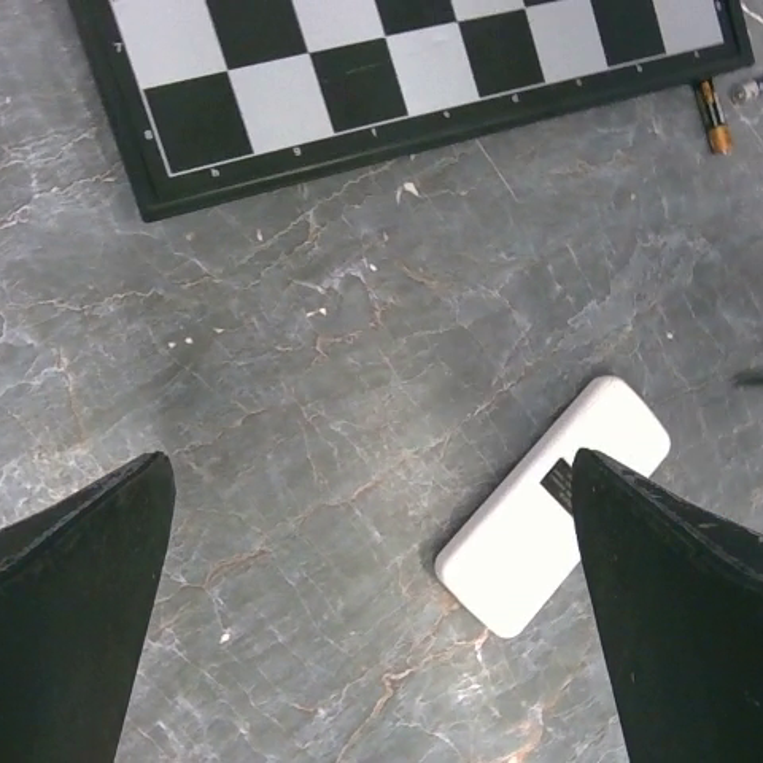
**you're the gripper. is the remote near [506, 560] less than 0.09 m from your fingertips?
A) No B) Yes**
A) No

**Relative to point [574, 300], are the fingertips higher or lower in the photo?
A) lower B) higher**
A) lower

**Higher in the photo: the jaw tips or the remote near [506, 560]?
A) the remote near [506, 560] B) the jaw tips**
B) the jaw tips

